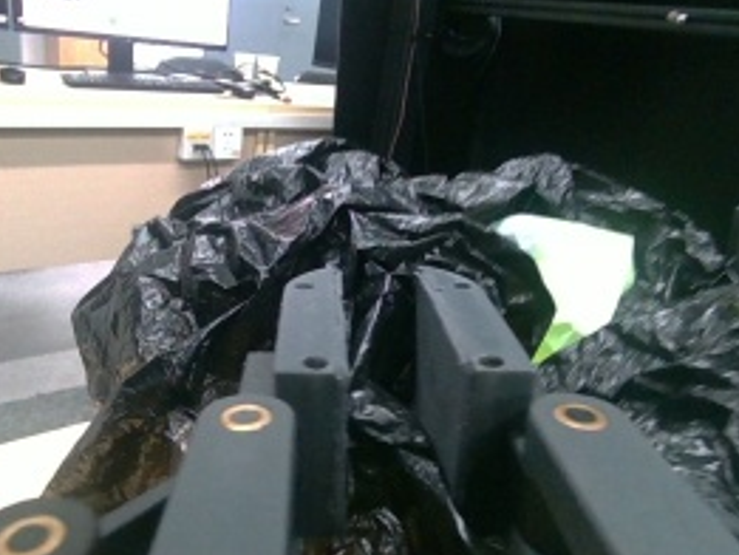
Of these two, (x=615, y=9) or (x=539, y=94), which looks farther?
(x=539, y=94)

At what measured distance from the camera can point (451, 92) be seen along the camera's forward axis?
1.527 meters

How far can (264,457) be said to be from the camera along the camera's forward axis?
0.063m

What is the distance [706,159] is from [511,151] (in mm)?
451

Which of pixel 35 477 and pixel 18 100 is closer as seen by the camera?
pixel 35 477

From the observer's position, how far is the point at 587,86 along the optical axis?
1.302m

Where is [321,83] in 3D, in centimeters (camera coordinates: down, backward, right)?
(-72.1, -229.0, -18.5)

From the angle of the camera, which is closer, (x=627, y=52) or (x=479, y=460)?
(x=479, y=460)

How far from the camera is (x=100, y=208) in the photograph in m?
1.470

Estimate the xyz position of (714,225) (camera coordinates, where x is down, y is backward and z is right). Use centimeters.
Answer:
(-9.1, -112.2, 59.6)

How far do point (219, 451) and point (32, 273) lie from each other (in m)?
2.305

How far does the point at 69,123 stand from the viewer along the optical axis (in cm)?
133.7

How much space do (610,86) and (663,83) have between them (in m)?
0.110

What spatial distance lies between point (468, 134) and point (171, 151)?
74.9cm

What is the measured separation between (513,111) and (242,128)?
68.2cm

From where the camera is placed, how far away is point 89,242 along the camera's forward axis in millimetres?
1490

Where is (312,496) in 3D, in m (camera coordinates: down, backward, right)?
(0.028, -0.078, -0.007)

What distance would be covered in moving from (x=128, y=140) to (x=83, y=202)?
0.188 m

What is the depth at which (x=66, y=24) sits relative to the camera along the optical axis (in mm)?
1582

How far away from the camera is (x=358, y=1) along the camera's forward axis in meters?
1.399

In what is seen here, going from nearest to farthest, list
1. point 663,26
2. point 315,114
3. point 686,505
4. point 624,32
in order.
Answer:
point 686,505
point 663,26
point 624,32
point 315,114

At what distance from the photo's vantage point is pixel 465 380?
7.9cm

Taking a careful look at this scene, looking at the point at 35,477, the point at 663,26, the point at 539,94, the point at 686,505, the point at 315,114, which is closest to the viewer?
the point at 686,505
